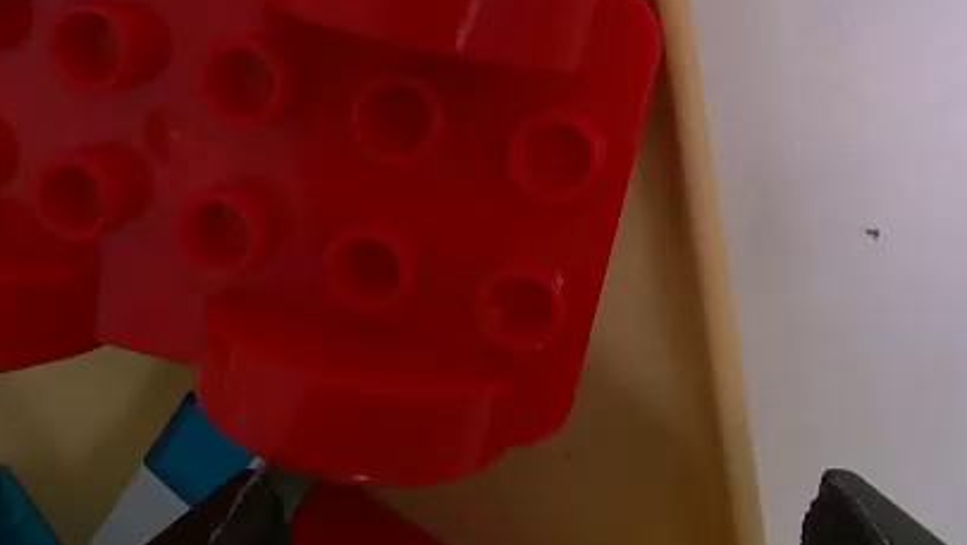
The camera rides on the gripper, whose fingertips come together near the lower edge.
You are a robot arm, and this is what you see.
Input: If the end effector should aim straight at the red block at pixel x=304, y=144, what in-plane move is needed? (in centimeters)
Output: Left: 2.4cm, up: 3.5cm.
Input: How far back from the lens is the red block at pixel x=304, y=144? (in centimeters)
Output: 9.5cm.
